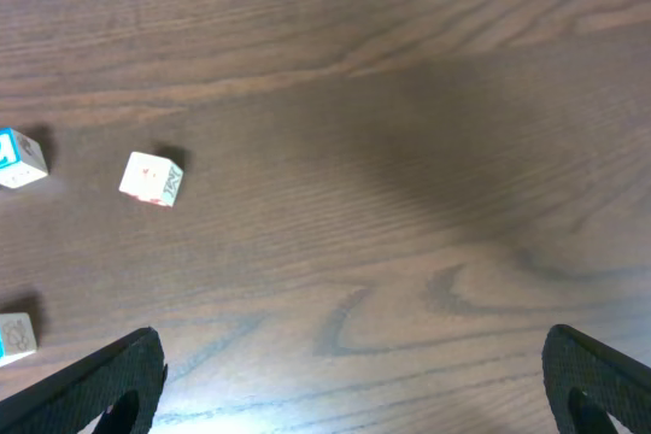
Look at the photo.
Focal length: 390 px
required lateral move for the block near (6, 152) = left
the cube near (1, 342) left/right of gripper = left
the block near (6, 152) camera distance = 278mm
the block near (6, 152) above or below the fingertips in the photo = above
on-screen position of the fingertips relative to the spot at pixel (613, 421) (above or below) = above
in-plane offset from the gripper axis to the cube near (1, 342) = left by 226mm, then down by 109mm
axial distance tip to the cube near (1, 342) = 122mm
